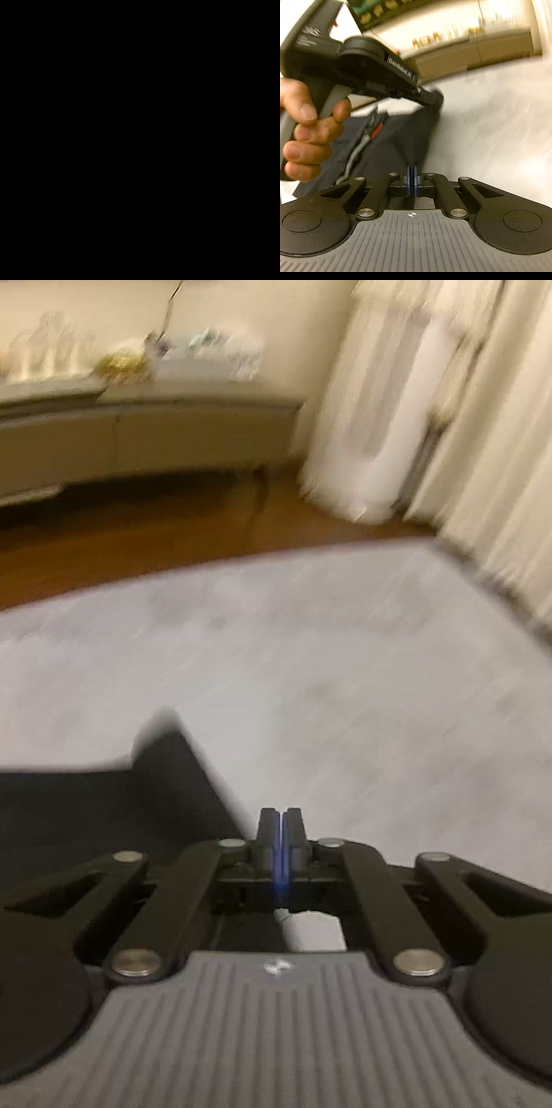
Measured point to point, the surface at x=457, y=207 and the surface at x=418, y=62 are 143.6 centimeters apart.
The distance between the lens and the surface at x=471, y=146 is 26.6 centimeters.
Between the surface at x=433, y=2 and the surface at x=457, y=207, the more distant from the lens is the surface at x=433, y=2.
